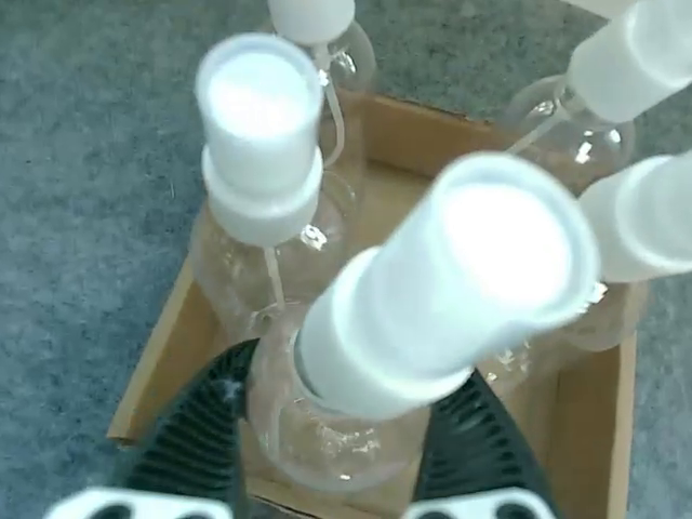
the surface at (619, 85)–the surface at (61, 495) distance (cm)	21.5
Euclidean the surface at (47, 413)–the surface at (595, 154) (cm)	20.8
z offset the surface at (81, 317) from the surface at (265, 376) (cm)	10.0
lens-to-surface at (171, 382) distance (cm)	16.4
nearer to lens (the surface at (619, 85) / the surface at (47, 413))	surface at (619, 85)
